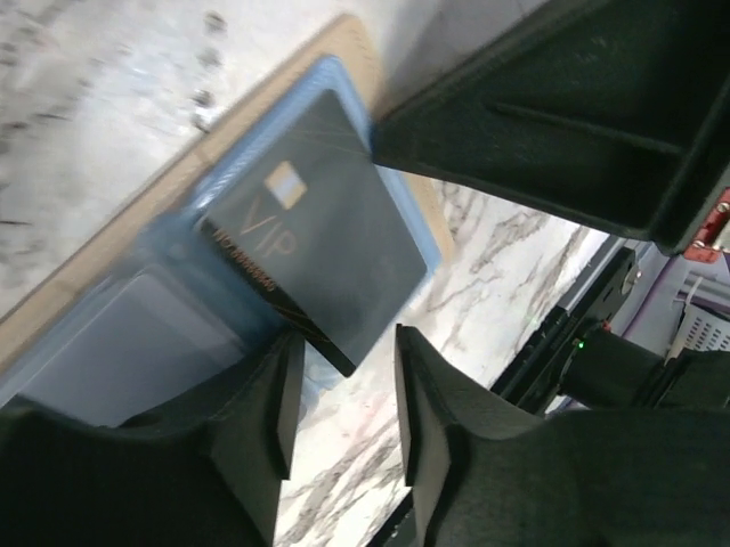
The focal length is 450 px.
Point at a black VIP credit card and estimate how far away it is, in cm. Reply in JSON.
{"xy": [310, 227], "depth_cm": 13.1}
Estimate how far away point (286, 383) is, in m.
0.12
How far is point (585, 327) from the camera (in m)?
0.35
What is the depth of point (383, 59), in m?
0.14
